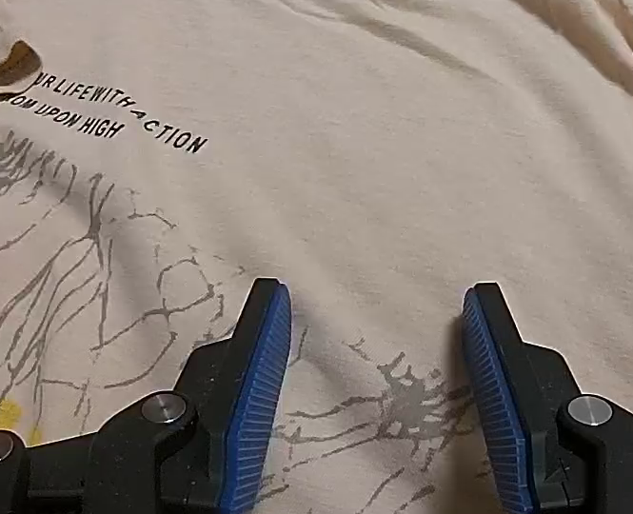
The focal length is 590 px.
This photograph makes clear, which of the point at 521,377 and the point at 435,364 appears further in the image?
the point at 435,364

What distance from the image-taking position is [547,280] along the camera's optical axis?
135mm

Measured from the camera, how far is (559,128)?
157 mm

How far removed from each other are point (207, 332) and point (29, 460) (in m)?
0.06

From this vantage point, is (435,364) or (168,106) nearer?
(435,364)

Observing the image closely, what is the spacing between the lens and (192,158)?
0.515 ft

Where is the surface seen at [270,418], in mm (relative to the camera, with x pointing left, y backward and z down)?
(9, -109, 30)

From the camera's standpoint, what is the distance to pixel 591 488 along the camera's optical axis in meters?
0.07

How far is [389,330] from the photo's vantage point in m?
0.13

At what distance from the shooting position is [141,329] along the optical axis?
0.437ft

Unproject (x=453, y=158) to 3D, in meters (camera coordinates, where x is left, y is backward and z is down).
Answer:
(-0.037, -0.155, -0.026)

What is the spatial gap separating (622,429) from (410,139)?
103 mm

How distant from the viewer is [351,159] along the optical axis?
0.511 ft

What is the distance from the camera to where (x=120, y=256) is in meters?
0.14

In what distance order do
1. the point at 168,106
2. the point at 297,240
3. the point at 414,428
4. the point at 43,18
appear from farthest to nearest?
1. the point at 43,18
2. the point at 168,106
3. the point at 297,240
4. the point at 414,428

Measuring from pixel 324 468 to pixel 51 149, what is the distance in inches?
4.62

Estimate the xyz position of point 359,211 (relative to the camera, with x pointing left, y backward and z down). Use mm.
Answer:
(-11, -148, -11)

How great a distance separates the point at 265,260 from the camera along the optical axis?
5.52 inches

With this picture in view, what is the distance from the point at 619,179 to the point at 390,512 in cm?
10.5

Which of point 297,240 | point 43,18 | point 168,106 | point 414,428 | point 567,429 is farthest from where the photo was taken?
point 43,18

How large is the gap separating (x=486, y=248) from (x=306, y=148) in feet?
0.18
